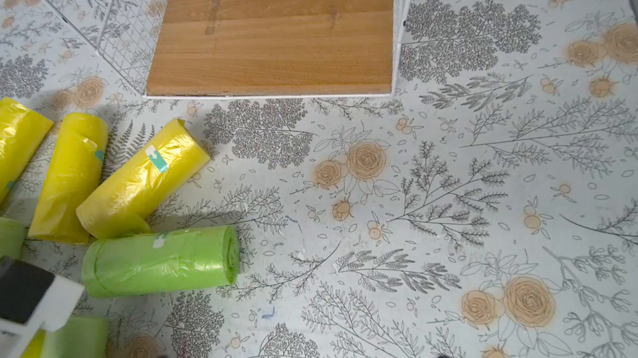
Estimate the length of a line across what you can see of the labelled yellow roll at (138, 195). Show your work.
Physical size ~ 13.1 cm
Endpoints: (94, 236), (197, 142)
Size in the image = sqrt((197 - 94)**2 + (236 - 142)**2) = 139 px
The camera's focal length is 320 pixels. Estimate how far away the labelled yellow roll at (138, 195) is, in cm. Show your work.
Depth = focal length * physical size / size in the image = 320 * 13.1 / 139 = 30.2 cm
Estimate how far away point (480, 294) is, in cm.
27.8
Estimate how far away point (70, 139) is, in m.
0.345
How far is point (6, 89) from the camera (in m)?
0.446
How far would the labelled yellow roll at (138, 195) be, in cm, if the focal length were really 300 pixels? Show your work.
Depth = focal length * physical size / size in the image = 300 * 13.1 / 139 = 28.3 cm
